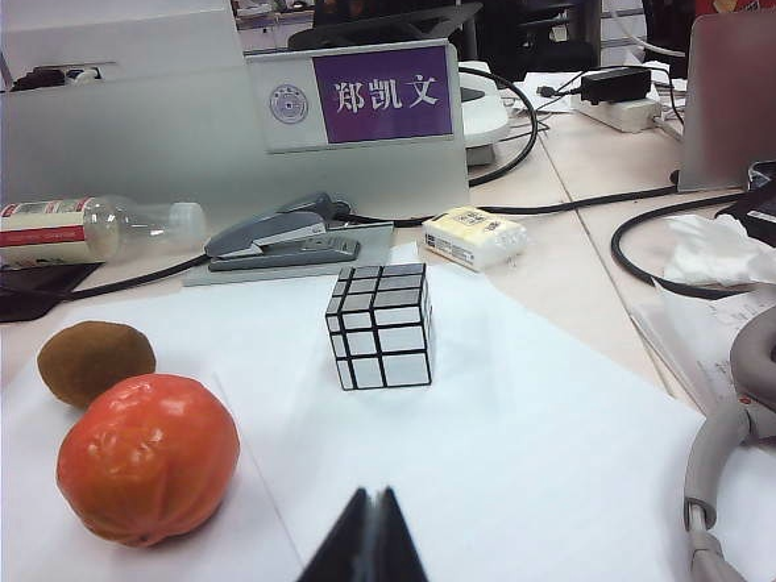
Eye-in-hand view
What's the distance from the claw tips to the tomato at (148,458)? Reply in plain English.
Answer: The tomato at (148,458) lies roughly 20.0 cm from the fingertips.
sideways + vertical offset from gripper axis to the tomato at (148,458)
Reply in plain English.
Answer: To line the gripper up with the tomato at (148,458) in its own frame, it should move 11.3 cm to the left and 12.3 cm down.
